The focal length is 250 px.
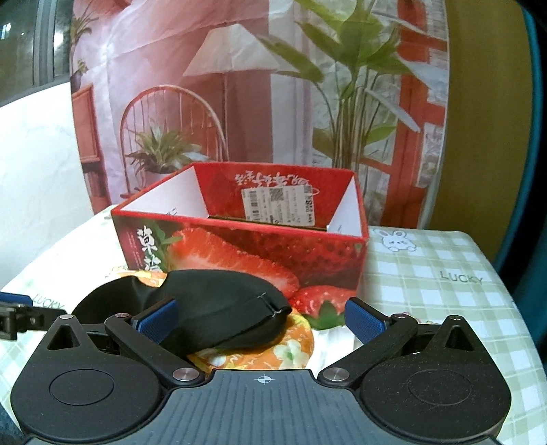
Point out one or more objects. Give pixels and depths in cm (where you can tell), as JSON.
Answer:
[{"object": "strawberry box", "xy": [246, 253], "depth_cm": 25.7}, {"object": "black sleep mask", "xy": [219, 308]}]

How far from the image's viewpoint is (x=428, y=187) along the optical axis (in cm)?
48.8

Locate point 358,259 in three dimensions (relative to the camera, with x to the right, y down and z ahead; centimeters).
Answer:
(8.8, 2.0, 22.6)

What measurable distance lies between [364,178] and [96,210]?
1.052m

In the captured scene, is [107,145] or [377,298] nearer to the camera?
[377,298]

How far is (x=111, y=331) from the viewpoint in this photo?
0.073m

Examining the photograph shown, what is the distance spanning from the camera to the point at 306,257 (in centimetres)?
24.0

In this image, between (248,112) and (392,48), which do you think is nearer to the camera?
(392,48)

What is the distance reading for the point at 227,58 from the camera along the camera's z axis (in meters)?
0.484

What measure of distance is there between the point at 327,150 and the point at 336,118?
0.081 metres

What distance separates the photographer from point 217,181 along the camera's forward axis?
48.2 cm

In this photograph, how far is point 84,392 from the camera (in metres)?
0.040

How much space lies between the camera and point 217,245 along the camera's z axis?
10.34 inches

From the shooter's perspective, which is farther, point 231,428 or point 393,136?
point 393,136

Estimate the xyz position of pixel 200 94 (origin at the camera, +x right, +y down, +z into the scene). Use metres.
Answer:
(-0.157, -0.357, 0.549)

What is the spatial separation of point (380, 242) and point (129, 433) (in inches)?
19.30

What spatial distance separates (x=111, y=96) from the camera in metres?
0.643

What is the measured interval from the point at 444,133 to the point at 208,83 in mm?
554
